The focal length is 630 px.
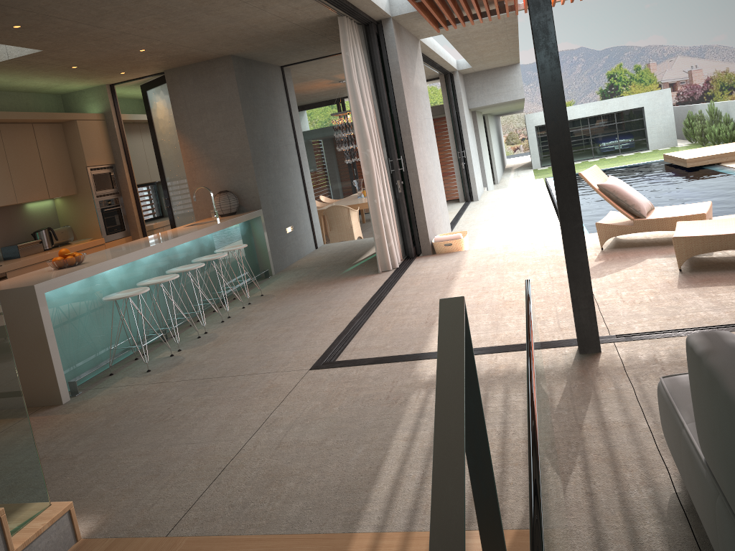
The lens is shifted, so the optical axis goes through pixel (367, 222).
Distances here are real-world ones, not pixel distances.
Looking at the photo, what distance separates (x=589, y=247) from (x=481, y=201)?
8.86m

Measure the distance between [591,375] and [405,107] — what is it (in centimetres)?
497

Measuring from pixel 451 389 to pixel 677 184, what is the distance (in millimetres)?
12505

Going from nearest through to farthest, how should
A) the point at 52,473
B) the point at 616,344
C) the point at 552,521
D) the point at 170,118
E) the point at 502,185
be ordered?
the point at 552,521 < the point at 52,473 < the point at 616,344 < the point at 170,118 < the point at 502,185

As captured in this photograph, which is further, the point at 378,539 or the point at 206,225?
the point at 206,225

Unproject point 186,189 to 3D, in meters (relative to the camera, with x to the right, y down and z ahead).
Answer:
(-2.57, -0.46, 9.02)

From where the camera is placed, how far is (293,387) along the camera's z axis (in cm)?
411

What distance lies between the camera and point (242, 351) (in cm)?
514

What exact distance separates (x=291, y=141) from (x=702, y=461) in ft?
28.1

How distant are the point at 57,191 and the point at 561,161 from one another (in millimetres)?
6699

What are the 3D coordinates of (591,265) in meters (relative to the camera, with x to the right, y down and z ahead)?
(2.11, 0.41, 5.97)

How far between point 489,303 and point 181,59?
5091 millimetres

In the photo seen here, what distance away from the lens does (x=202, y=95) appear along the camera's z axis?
843 centimetres

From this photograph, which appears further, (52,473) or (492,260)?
(492,260)

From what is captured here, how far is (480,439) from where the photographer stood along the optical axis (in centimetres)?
179

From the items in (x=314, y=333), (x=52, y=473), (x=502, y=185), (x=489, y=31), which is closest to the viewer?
(x=52, y=473)

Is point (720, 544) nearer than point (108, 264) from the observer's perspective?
Yes

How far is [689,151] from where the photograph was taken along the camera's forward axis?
16222 millimetres

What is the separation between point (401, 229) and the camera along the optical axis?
8.16m

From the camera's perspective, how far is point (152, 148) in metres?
10.2

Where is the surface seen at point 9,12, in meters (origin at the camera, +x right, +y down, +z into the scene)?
(-2.76, -1.62, 4.90)

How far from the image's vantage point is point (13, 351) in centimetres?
465

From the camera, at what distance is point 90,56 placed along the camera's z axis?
6.89 m
